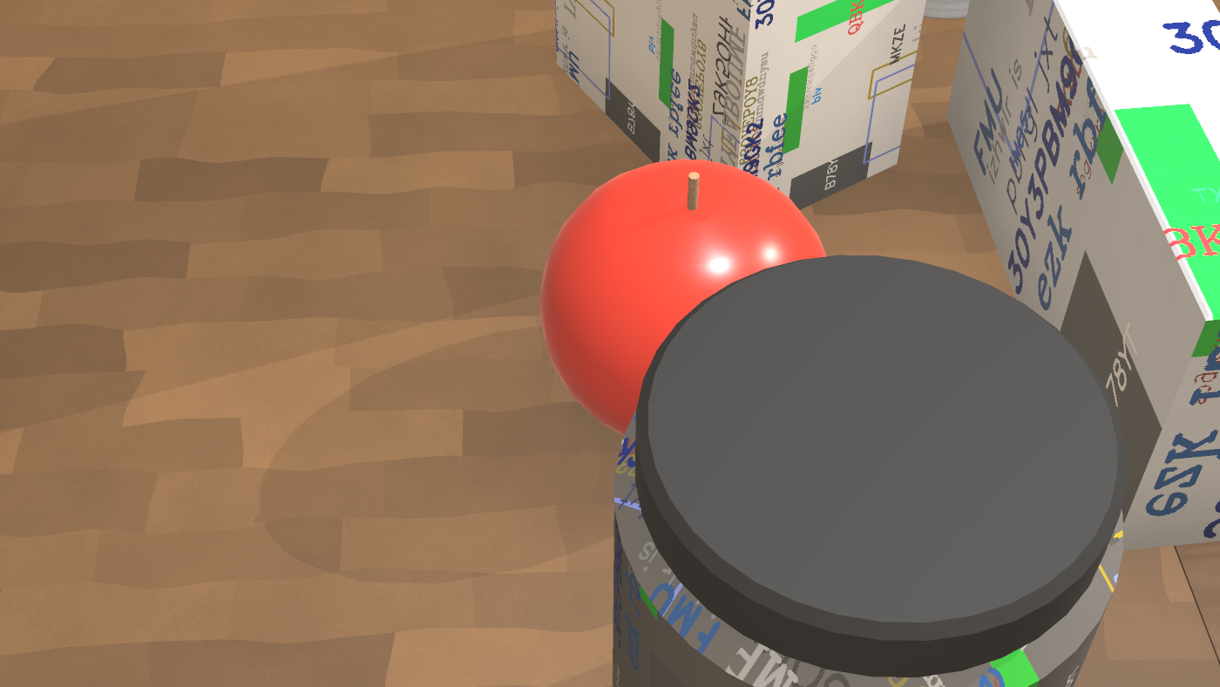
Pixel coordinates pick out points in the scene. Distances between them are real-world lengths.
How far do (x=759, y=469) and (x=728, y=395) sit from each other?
16mm

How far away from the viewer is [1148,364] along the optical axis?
38.3 centimetres

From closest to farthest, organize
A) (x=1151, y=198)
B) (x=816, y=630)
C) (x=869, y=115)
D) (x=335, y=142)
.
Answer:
(x=816, y=630) → (x=1151, y=198) → (x=869, y=115) → (x=335, y=142)

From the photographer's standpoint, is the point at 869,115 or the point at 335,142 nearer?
the point at 869,115

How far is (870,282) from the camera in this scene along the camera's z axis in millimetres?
302

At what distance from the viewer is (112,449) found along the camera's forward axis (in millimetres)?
437

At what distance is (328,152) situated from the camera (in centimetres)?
51.3

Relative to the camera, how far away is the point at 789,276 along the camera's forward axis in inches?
11.93

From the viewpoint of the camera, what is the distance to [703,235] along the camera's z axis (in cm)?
39.4

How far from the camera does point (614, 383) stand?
15.71 inches

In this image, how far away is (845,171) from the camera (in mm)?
496

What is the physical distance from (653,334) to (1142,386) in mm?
114

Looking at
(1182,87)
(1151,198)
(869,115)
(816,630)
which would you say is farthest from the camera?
(869,115)

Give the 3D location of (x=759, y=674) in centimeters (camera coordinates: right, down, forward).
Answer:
(2.4, 5.3, 27.0)

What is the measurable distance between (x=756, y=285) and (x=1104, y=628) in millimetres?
158

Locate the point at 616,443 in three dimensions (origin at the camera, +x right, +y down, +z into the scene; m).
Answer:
(0.002, 0.026, 0.439)

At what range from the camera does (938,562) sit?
0.262 metres

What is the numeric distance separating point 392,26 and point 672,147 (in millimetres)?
118

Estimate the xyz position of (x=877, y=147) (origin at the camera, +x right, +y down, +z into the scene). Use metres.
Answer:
(0.080, -0.058, 0.497)

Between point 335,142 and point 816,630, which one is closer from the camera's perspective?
point 816,630

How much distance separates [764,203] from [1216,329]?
0.109m

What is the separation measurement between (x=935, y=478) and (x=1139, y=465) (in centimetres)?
13.9
